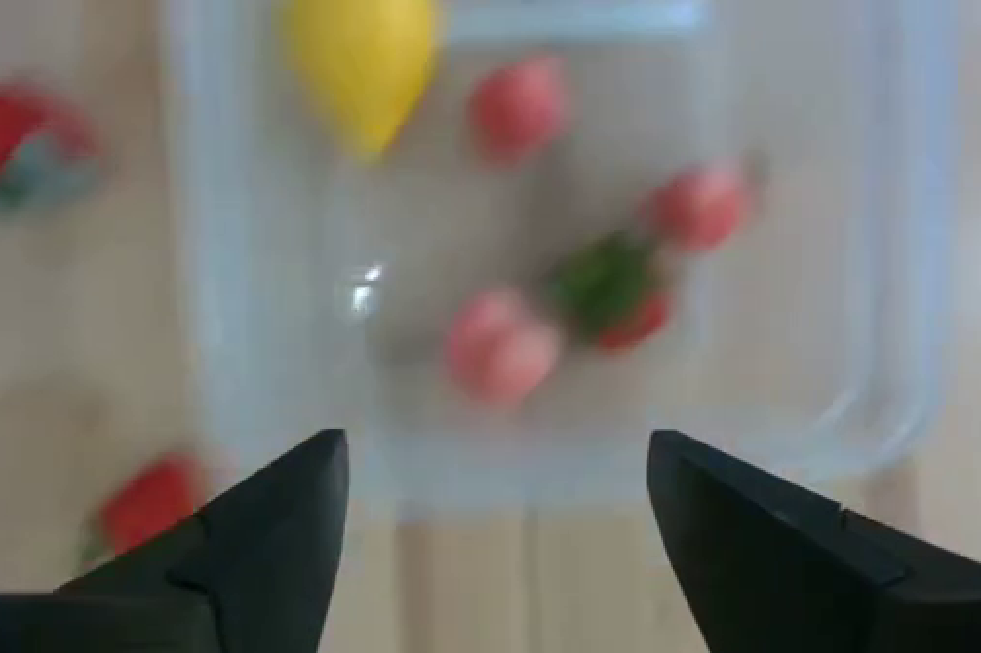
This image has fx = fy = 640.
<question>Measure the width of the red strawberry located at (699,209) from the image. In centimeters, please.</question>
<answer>About 3.5 centimetres</answer>
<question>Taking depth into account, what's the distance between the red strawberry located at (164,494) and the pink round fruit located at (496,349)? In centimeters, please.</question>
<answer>About 11.0 centimetres</answer>
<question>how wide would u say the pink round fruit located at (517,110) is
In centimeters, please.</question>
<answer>About 3.2 centimetres</answer>
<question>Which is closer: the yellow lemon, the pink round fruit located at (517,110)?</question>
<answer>The yellow lemon</answer>
